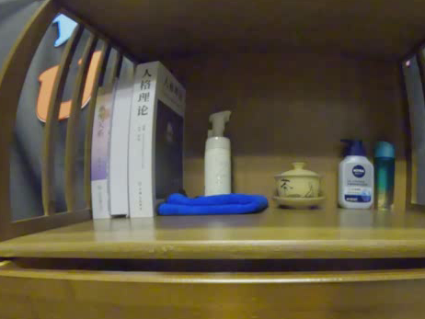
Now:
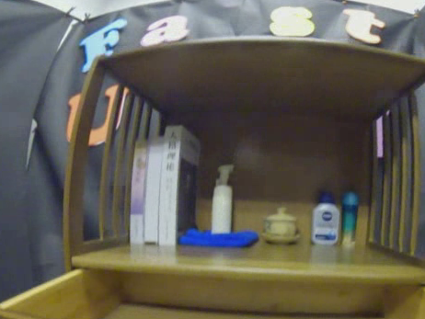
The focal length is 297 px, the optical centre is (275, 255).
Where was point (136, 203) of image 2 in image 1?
[98, 165]
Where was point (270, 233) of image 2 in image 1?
[286, 195]
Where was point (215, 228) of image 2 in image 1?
[210, 191]
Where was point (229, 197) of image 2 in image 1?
[226, 151]
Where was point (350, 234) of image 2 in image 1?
[387, 195]
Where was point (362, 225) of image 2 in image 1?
[401, 184]
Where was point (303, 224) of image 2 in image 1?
[327, 183]
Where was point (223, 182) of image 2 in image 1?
[217, 133]
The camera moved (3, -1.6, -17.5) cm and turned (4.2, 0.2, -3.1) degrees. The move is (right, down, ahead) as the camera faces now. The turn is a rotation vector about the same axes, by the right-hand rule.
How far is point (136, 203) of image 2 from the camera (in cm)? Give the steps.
Same point in image 1: (98, 165)
Lens distortion: too large to triangulate
Depth ~ 54.1 cm
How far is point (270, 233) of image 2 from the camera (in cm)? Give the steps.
Same point in image 1: (286, 195)
Lens distortion: too large to triangulate
Depth ~ 63.6 cm
